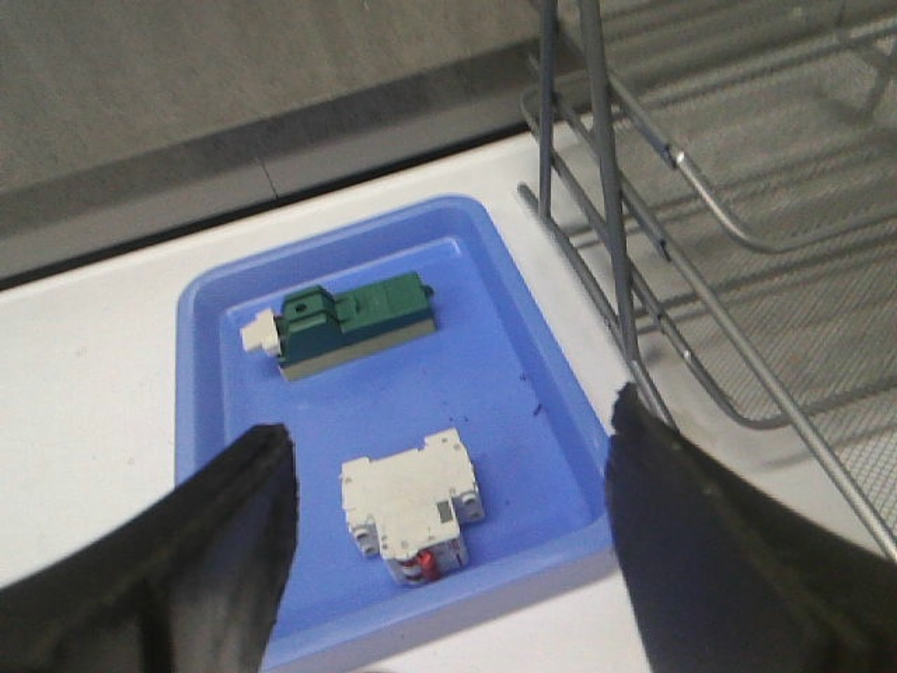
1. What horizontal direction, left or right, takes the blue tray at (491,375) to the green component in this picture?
left
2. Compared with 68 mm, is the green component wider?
nope
